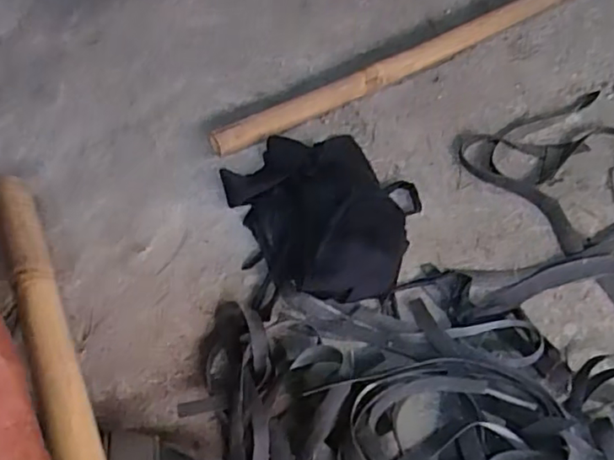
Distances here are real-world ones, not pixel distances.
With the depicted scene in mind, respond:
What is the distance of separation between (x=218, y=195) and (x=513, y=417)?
0.341 meters

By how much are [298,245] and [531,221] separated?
242 millimetres

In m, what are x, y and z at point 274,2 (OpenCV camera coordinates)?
(-0.047, -0.332, 0.855)

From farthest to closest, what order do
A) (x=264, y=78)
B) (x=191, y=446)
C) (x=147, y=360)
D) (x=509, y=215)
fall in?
(x=264, y=78)
(x=509, y=215)
(x=147, y=360)
(x=191, y=446)

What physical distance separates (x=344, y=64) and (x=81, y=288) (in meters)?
0.412

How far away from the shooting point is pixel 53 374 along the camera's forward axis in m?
0.423

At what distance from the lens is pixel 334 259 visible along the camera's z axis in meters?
0.526

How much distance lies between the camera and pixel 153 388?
1.680 feet

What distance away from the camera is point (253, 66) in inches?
28.98

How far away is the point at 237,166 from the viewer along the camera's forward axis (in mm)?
651

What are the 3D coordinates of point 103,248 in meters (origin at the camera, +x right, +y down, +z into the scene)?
(-0.200, 0.018, 0.581)

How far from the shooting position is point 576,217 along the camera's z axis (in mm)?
616

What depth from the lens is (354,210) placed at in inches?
22.36

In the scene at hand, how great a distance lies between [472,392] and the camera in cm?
49.4

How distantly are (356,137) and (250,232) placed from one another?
0.173 m

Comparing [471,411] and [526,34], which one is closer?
[471,411]

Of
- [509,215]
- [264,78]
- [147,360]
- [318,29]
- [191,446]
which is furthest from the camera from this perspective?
[318,29]

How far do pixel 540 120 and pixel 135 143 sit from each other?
1.527ft

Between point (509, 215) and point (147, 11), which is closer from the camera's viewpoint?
point (509, 215)

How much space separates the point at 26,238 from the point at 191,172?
19.4 centimetres

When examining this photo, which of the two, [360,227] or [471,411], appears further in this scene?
[360,227]

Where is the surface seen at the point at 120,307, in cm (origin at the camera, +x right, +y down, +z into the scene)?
(-17.4, 7.2, 55.3)

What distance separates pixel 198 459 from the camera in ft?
1.503
